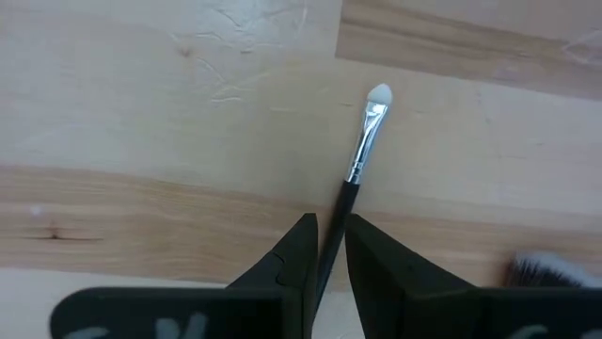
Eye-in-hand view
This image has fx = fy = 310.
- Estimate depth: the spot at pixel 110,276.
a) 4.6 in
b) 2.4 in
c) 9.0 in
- a
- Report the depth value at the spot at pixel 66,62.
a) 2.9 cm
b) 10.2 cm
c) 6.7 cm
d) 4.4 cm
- b
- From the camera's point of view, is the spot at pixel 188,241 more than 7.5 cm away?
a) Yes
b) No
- a
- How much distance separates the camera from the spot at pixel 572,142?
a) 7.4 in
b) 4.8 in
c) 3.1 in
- b
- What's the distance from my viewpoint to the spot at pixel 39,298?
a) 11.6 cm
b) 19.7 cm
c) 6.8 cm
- a
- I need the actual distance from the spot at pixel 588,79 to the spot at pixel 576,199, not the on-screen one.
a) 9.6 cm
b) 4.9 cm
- b
